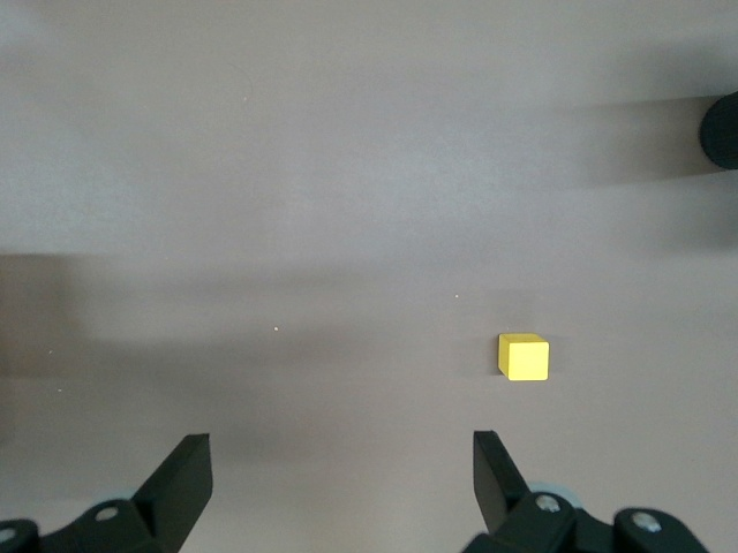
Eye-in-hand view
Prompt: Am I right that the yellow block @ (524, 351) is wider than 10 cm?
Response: no

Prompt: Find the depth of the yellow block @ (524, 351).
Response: roughly 559 mm

